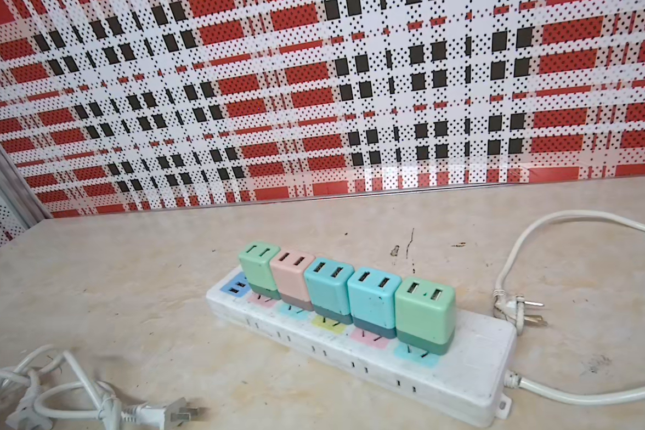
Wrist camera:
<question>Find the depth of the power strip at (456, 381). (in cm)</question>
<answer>25.9</answer>
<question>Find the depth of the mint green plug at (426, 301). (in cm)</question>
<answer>25.9</answer>
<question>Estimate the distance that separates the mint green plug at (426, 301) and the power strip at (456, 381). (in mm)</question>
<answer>57</answer>
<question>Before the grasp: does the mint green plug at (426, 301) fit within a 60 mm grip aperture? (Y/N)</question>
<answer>Y</answer>
